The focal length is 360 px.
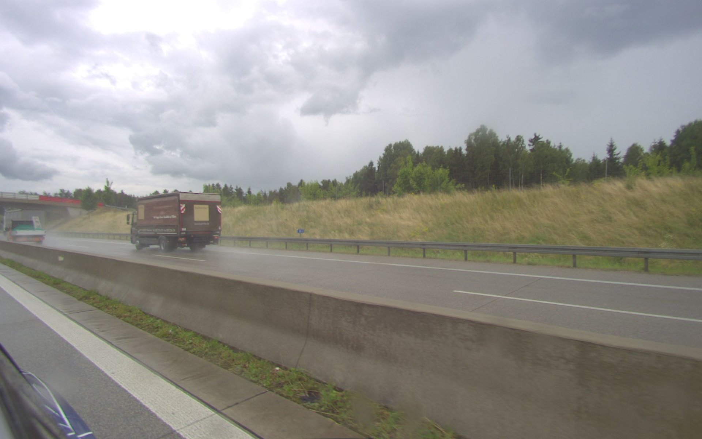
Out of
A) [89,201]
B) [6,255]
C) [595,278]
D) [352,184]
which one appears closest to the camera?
[595,278]

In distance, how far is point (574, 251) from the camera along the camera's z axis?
1293 cm

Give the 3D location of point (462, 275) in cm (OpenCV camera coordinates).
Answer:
(344, 165, 1074)

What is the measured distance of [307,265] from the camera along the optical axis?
44.2ft

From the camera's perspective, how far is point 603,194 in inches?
739

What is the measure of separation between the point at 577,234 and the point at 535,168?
56.4 m

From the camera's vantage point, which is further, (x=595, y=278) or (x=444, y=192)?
(x=444, y=192)

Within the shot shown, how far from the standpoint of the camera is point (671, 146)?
6729cm

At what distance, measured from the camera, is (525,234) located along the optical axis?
18.4 metres

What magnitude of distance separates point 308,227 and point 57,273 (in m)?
19.5

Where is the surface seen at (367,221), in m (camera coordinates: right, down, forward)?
(1.55, 0.24, 26.24)

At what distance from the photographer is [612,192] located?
18.3 meters

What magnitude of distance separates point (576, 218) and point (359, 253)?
35.4 ft

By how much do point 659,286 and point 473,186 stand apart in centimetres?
1615

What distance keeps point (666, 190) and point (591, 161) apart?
64.9m

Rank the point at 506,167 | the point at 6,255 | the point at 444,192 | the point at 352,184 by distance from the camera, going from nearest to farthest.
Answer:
the point at 6,255
the point at 444,192
the point at 352,184
the point at 506,167

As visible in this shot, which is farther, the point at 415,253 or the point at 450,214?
the point at 450,214

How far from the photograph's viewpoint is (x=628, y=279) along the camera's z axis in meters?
9.62

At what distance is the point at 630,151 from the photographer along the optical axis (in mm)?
72840

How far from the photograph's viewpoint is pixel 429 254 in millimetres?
16696

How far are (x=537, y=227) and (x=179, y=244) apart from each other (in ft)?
62.4

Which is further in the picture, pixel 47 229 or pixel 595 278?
pixel 47 229

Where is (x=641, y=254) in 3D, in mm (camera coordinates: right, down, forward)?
(9460, 1119, 11658)
